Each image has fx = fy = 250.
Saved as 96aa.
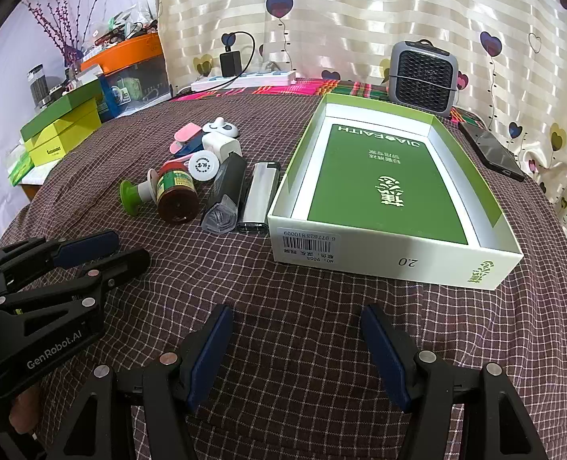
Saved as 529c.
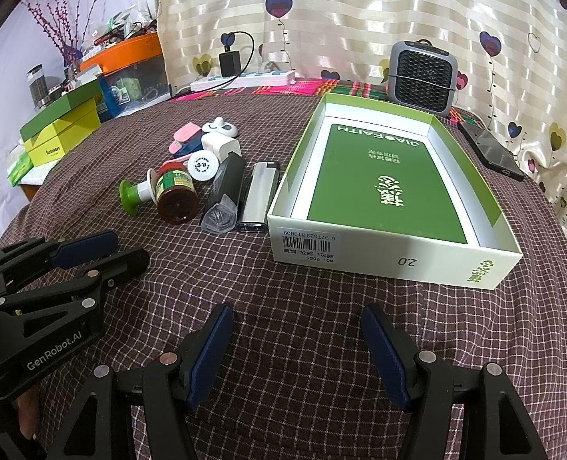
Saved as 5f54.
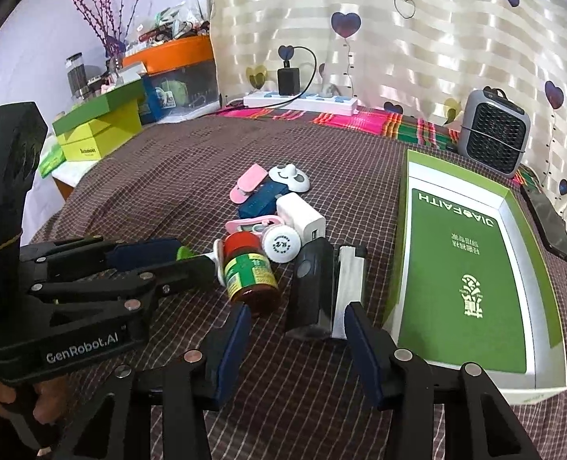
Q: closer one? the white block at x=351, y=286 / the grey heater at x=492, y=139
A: the white block
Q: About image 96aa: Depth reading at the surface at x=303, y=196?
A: 17.6cm
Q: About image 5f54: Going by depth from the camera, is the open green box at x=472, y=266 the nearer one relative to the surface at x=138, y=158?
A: yes
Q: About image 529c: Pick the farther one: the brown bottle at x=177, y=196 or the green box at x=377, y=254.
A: the brown bottle
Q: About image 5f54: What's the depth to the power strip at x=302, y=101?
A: 46.4cm
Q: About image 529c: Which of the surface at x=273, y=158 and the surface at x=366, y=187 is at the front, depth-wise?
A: the surface at x=366, y=187
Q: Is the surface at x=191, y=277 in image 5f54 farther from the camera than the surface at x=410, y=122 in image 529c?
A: no
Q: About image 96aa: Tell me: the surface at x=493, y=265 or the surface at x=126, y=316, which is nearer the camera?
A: the surface at x=493, y=265
